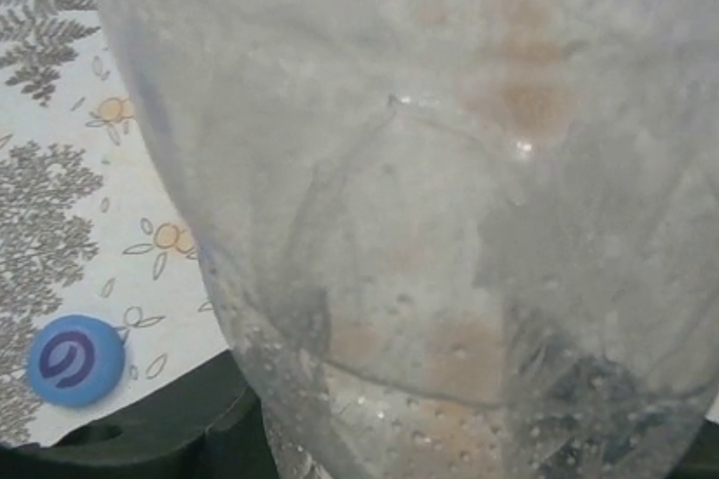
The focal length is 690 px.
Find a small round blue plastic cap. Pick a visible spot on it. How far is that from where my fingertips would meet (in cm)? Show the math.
Where the fingertips would meet: pixel (415, 308), depth ≈ 14.9 cm
Small round blue plastic cap: pixel (77, 357), depth ≈ 23.2 cm
Ahead = object depth − fingertip depth = 23.2 − 14.9 = 8.3 cm
Right of the fingertips ≈ -11.6 cm
Down from the fingertips ≈ 2.7 cm
Distance = √(ahead² + right² + down²) = √(8.3² + (-11.6)² + 2.7²) = 14.5 cm
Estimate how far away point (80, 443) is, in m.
0.070
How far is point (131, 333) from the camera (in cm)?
24.3
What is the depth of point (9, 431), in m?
0.233
